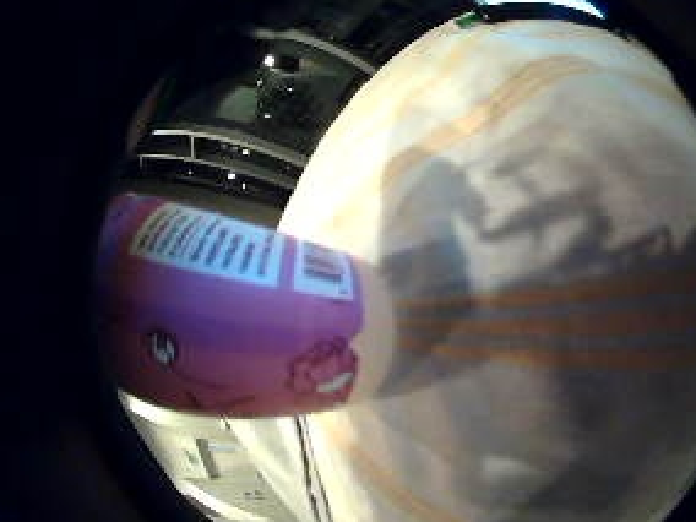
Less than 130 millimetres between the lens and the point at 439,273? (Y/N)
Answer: Y
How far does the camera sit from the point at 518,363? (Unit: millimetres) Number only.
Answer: 26
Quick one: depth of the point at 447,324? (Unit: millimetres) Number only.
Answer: 46
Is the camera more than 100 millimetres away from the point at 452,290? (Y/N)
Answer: N
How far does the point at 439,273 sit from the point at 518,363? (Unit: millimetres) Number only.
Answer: 34
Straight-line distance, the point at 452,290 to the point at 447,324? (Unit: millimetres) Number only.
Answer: 10
